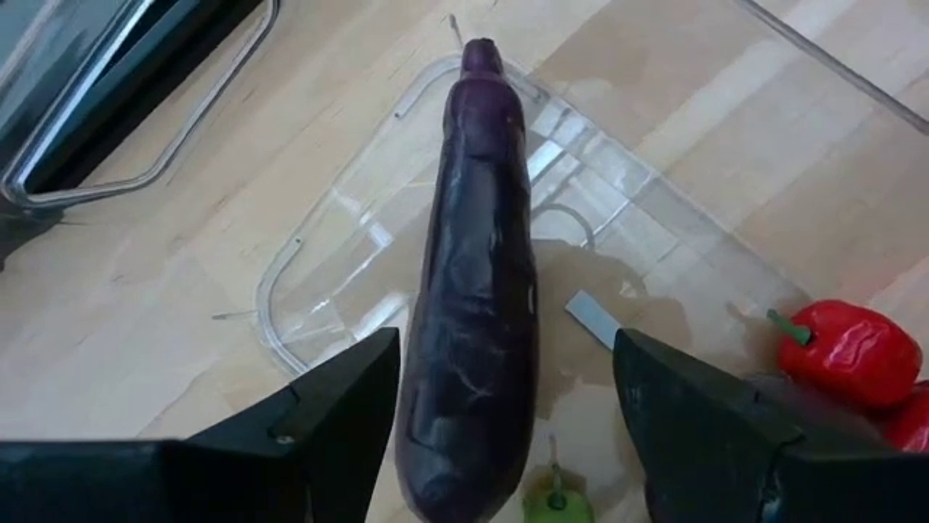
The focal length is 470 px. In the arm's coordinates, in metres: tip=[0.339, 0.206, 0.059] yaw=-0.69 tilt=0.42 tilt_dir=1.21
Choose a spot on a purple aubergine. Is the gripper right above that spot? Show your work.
Purple aubergine: at (472, 292)
Where the gripper would land: (513, 344)
Offset right in the image ≈ -0.010 m
Offset up in the image ≈ 0.012 m
Image right, in the arm's axes = (cos(yaw), sin(yaw)) = (cos(-0.69), sin(-0.69)) = (0.771, -0.637)
Image up, in the arm's axes = (-sin(yaw), cos(yaw)) = (0.637, 0.771)
Move = offset right × image right + offset up × image up = -0.010 × (0.771, -0.637) + 0.012 × (0.637, 0.771) = (0.000, 0.016) m
New position = tip + move = (0.339, 0.206) + (0.000, 0.016) = (0.339, 0.222) m
Distance to move = √(0.000² + 0.016²) = 0.016 m
Lined up (within 0.02 m)? 0.016 < 0.02, so yes
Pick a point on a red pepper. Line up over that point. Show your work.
Red pepper: at (849, 353)
Where the gripper would land: (513, 344)
Offset right in the image ≈ 0.098 m
Offset up in the image ≈ -0.006 m
Image right, in the arm's axes = (cos(yaw), sin(yaw)) = (cos(-0.69), sin(-0.69)) = (0.771, -0.637)
Image up, in the arm's axes = (-sin(yaw), cos(yaw)) = (0.637, 0.771)
Move = offset right × image right + offset up × image up = 0.098 × (0.771, -0.637) + (-0.006) × (0.637, 0.771) = (0.072, -0.067) m
New position = tip + move = (0.339, 0.206) + (0.072, -0.067) = (0.411, 0.139) m
Distance to move = √(0.072² + (-0.067)²) = 0.098 m
Lined up before moving (within 0.02 m)? 0.098 ≥ 0.02, so no
